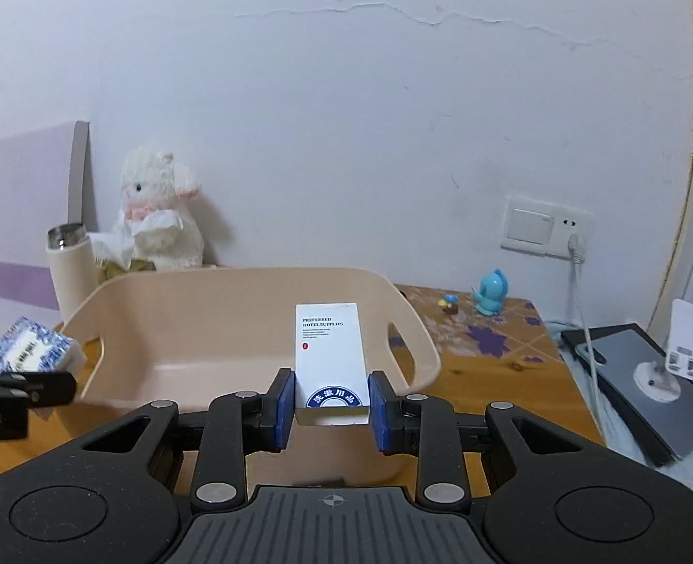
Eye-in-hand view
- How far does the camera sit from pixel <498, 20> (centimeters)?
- 47 centimeters
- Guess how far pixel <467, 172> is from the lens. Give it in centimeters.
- 58 centimeters
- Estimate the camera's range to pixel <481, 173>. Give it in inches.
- 23 inches
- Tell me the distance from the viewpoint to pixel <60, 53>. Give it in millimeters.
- 536 millimeters
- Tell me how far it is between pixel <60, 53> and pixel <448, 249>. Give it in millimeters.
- 886 millimeters
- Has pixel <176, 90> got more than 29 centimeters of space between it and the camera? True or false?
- True
